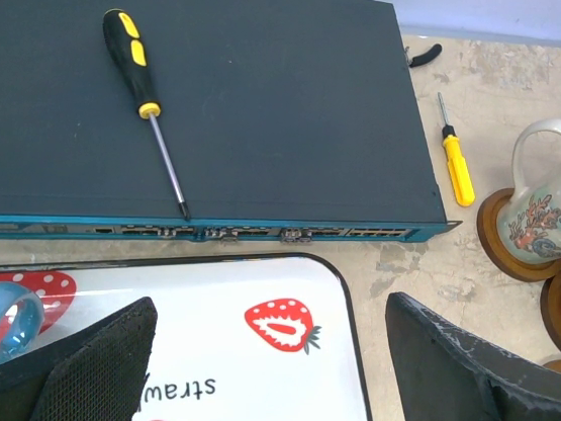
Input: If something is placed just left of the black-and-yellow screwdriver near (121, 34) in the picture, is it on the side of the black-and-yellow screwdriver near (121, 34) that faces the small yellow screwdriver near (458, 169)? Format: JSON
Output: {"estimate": "no"}
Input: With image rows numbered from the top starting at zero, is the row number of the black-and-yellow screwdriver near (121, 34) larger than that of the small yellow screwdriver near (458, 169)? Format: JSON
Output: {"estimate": "no"}
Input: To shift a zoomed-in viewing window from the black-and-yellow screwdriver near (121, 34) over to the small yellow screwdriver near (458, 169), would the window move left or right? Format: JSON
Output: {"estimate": "right"}
